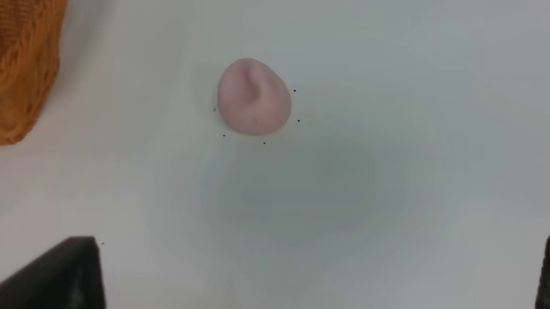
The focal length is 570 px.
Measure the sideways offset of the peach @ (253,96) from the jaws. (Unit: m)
0.034 m left
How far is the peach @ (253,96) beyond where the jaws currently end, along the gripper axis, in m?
0.357 m
